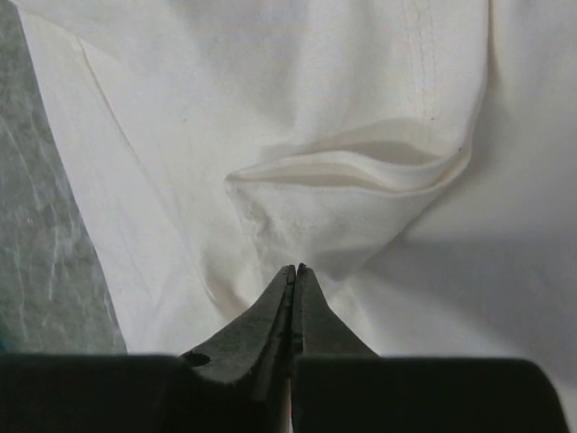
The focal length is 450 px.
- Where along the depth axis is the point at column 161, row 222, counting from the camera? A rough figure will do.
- Depth: 20 cm.
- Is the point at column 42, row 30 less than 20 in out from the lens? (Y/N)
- Y.
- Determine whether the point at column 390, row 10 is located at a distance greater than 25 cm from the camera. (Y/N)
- N.
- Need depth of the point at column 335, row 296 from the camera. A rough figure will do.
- Looks like 16 cm.
